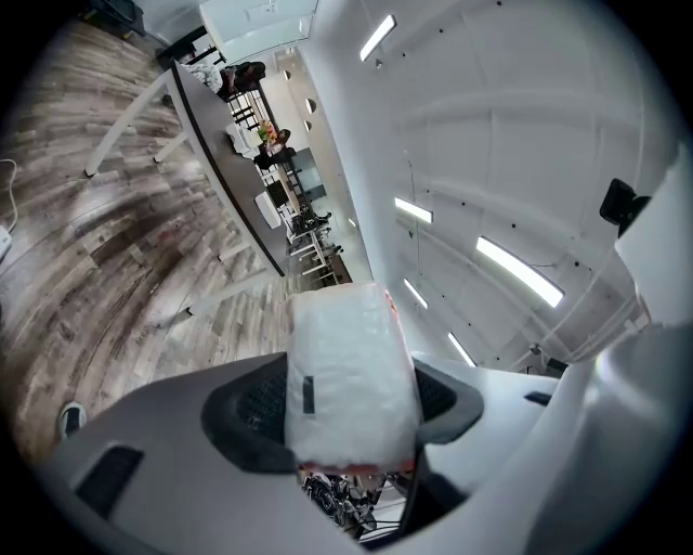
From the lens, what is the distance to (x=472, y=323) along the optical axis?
3.242m

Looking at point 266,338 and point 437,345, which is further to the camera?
point 437,345

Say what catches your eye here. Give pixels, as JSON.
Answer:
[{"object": "packet", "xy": [349, 369]}]

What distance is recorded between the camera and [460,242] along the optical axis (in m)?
2.954

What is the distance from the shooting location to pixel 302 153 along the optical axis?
6506mm

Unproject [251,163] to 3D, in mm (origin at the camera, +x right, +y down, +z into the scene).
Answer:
(-723, -857, 1013)

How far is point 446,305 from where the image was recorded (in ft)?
13.303

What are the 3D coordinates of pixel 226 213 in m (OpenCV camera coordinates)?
(-1.497, -0.772, 1.723)

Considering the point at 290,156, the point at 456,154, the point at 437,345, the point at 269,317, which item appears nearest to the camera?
the point at 269,317

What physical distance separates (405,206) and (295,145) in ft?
21.543

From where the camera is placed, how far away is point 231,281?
1434 mm

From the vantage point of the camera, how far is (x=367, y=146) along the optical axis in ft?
11.514

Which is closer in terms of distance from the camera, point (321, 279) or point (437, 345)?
point (437, 345)

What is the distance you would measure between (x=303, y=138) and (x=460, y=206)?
23.944ft

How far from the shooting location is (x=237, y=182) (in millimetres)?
642

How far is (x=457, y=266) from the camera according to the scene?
3.250 meters

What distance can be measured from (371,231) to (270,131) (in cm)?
442.1

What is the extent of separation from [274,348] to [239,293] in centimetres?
73.1
